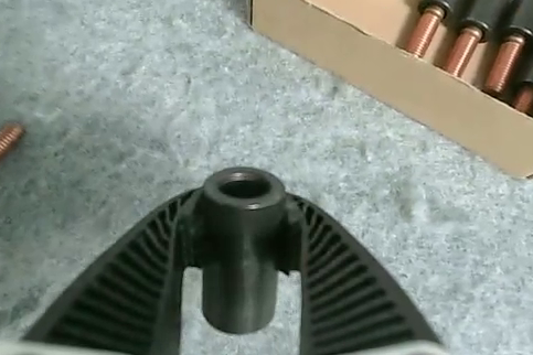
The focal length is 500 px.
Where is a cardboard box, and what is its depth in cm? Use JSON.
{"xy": [390, 79], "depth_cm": 21.4}
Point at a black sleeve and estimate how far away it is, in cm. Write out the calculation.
Location: (237, 257)
Edges: (241, 334), (246, 168)
Apparent size = √((246 - 241)² + (334 - 168)²) = 166 px
Physical size ≈ 4.1 cm
Depth = focal length × physical size / apparent size = 500 × 4.1 / 166 = 12.3 cm
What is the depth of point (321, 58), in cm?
23.3
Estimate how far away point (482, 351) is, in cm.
20.2
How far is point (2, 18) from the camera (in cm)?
24.1
